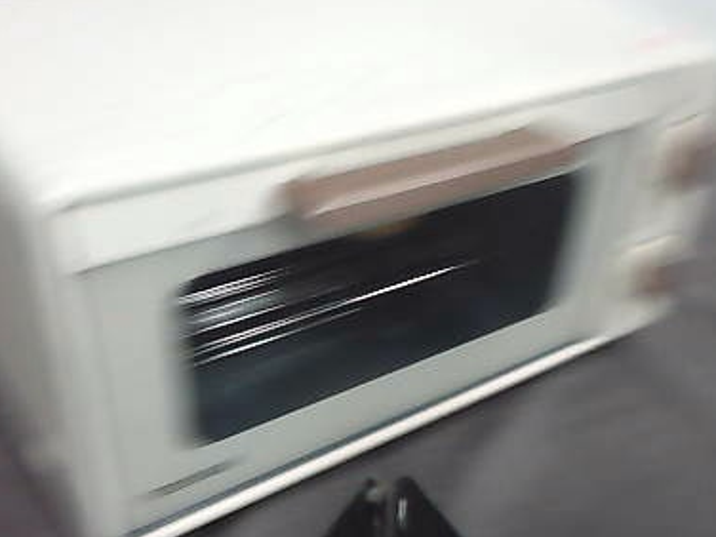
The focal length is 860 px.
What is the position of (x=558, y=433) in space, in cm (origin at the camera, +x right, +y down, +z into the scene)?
(11.5, 9.5, 49.0)

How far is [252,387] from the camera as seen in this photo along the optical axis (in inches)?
14.48

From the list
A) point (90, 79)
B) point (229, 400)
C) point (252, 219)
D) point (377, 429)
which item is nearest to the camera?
point (252, 219)

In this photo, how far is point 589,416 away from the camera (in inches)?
19.82

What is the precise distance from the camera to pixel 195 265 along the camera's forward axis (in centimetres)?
31.1

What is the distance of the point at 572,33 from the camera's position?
0.440 meters

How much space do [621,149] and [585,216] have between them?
0.039 m

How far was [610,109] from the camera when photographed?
407 millimetres

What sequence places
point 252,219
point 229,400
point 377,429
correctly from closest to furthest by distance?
point 252,219 < point 229,400 < point 377,429

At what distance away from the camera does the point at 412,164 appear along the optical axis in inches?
13.00

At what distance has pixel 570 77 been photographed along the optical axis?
38.6 cm

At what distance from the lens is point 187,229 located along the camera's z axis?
30.1 centimetres

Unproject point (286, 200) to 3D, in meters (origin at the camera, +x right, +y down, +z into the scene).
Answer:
(-0.025, -0.024, 0.310)

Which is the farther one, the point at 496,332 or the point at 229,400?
the point at 496,332

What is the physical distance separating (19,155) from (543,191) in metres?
0.238

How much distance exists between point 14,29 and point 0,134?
0.320 feet

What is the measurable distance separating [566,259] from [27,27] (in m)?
0.283

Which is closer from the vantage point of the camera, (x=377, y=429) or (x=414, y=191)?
(x=414, y=191)

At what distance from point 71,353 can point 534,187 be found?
22.4 centimetres

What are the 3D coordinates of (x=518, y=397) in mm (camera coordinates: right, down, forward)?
(97, 77, 513)

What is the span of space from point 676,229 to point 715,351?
0.114 metres

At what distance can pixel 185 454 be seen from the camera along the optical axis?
36.4cm
